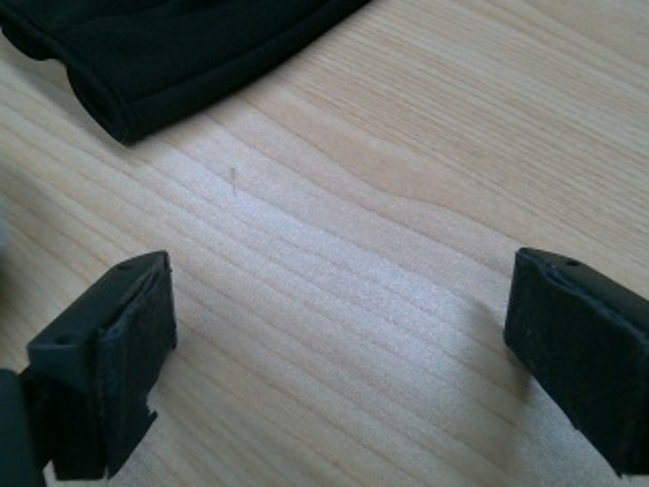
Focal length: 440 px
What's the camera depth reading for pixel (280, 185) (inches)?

4.9

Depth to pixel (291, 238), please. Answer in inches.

4.6

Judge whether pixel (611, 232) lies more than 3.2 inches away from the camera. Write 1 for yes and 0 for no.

1

